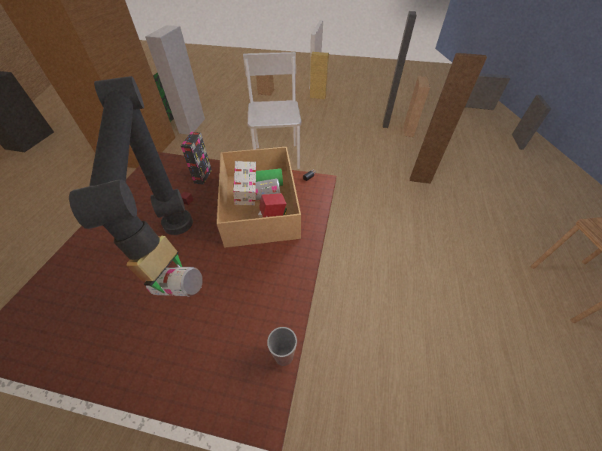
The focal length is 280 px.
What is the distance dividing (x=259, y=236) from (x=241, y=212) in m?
0.171

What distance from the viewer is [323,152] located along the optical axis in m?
2.828

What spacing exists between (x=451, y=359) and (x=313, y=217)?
3.921 feet

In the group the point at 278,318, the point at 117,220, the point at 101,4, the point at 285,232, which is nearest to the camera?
the point at 117,220

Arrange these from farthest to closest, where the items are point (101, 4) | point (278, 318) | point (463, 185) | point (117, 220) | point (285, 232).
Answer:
point (463, 185), point (101, 4), point (285, 232), point (278, 318), point (117, 220)

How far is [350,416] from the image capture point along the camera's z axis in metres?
1.380

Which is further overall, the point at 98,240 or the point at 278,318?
the point at 98,240

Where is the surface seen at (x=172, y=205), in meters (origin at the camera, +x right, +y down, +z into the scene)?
(-0.411, -0.064, 0.912)

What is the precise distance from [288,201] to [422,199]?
1.678 m

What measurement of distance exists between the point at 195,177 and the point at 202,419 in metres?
0.834

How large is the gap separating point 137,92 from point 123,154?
0.223m

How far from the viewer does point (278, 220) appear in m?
0.897

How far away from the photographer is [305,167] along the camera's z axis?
2675mm

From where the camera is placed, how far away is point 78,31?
1832 millimetres

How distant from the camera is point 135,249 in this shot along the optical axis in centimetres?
57.5

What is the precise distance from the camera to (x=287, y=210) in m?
1.067

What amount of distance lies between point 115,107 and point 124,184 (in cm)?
22.8

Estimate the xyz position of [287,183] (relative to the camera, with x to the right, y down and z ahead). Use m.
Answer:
(-0.054, -0.172, 1.170)

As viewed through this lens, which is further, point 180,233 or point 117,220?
point 180,233

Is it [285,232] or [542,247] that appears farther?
[542,247]

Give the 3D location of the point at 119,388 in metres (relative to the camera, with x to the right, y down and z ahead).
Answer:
(-0.434, 0.389, 0.679)

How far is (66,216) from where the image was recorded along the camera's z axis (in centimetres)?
225.2

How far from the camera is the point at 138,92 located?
0.743m
